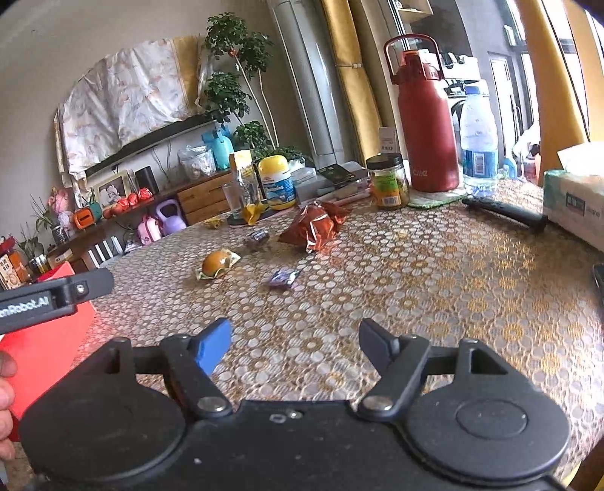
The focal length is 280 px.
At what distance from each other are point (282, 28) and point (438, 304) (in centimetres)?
174.4

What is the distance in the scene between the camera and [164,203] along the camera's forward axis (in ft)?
5.159

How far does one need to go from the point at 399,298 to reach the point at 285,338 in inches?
4.38

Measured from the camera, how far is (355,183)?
53.7cm

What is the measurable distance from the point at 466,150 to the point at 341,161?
1.285 metres

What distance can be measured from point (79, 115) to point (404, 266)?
2157 mm

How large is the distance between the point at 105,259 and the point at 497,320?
2132mm

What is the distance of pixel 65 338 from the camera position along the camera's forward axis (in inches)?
10.91

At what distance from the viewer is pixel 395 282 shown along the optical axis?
272 millimetres

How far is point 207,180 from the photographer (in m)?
1.532

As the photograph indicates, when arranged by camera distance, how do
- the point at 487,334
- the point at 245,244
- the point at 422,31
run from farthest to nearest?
the point at 422,31, the point at 245,244, the point at 487,334

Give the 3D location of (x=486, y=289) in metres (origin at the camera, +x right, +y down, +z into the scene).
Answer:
(0.175, 0.030, 0.218)

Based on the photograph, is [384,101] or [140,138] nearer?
[384,101]

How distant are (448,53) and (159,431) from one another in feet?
6.597

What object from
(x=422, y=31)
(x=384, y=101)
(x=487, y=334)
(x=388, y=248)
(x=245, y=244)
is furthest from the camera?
(x=422, y=31)

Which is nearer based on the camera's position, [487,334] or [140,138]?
[487,334]

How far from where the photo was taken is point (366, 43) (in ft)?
3.877

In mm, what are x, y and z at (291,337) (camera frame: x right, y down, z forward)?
(-5, 71, 242)

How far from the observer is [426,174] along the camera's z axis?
438 mm

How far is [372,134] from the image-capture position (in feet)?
4.732

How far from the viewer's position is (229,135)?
163.0 cm

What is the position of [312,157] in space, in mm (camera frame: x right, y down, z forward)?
(92, -643, 1740)

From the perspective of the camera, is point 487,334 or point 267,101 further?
point 267,101
